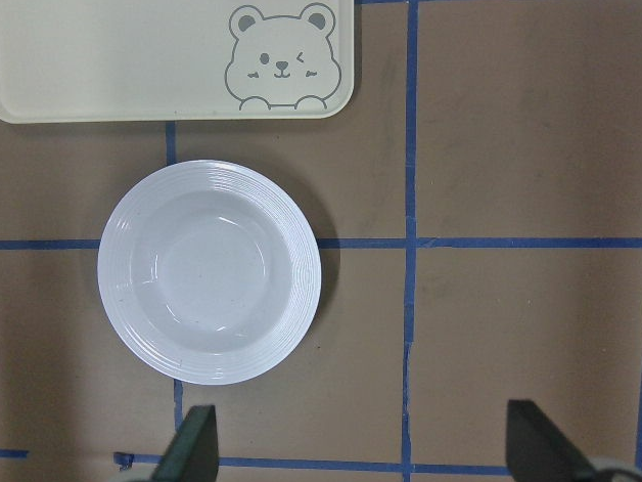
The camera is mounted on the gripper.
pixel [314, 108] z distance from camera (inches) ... 18.5
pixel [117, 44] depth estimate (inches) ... 18.8
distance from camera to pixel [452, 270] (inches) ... 18.7
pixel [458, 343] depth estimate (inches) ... 19.0
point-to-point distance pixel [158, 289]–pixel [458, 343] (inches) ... 12.3
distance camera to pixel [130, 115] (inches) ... 19.1
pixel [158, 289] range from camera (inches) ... 19.3
